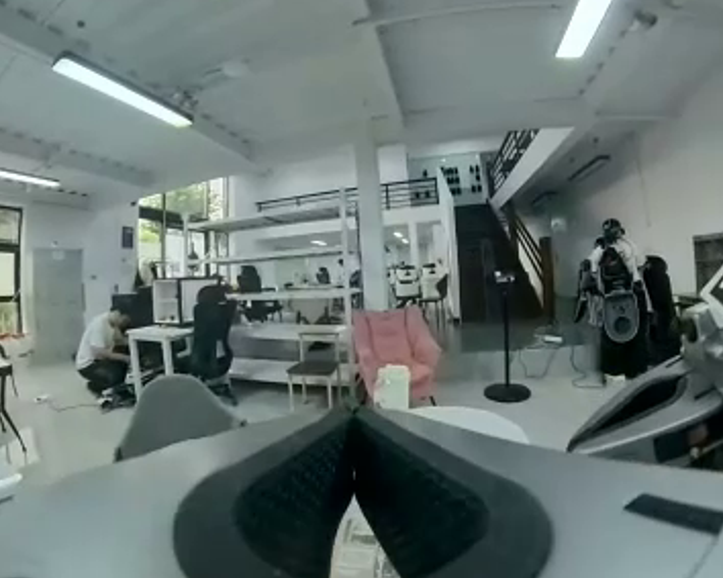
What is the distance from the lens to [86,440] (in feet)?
6.09

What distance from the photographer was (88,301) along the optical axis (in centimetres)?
387.1

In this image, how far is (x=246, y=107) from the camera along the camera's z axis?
8.537ft

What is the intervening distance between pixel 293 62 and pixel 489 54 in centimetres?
159.5

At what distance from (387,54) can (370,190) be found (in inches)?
55.58

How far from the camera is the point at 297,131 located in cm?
324.0

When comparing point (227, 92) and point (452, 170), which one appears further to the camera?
point (452, 170)

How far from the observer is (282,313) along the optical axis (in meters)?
5.17

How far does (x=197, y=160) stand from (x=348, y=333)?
3.10 m

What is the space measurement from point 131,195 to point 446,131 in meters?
4.61

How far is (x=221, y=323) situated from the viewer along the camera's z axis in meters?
2.63

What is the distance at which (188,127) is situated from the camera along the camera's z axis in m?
2.52

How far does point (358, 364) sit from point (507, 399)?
4.359ft

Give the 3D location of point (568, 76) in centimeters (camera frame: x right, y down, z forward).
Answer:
(196.2, -191.4, 217.8)

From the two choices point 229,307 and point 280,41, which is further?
point 229,307

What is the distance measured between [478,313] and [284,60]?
429.5cm

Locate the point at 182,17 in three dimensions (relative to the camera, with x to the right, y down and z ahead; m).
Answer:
(-1.152, -1.731, 1.366)

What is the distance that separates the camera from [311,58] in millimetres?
1990

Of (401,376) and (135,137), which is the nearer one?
(401,376)

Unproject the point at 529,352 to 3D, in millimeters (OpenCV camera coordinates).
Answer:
(1692, 662, 2926)

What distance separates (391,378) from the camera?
985 mm

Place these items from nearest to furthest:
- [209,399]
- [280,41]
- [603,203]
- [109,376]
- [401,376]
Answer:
1. [401,376]
2. [209,399]
3. [280,41]
4. [109,376]
5. [603,203]

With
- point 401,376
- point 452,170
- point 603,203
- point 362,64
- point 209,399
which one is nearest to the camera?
point 401,376
